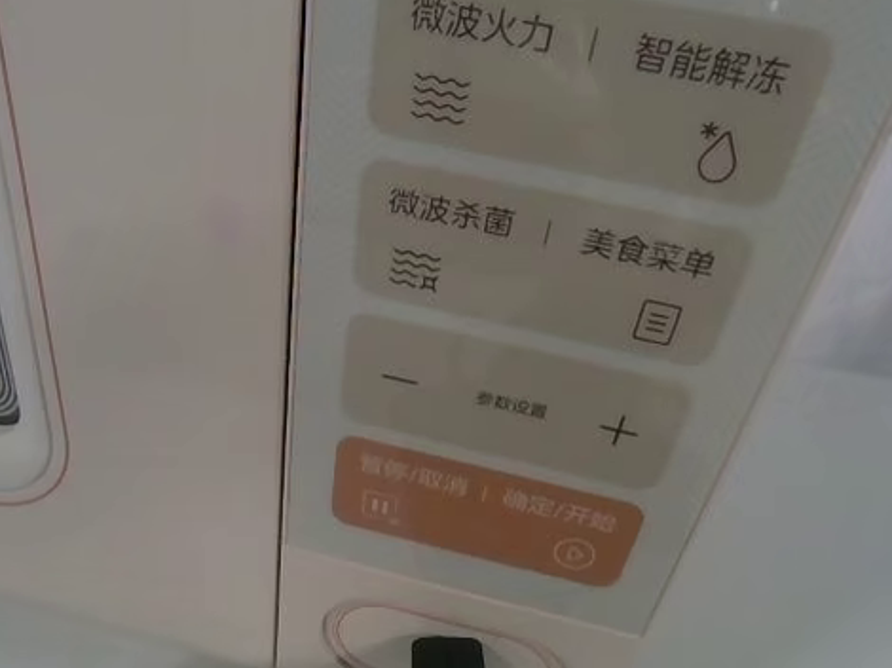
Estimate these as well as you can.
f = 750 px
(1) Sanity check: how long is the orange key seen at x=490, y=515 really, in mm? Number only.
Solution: 58
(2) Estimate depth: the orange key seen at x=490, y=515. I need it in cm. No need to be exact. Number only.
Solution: 14
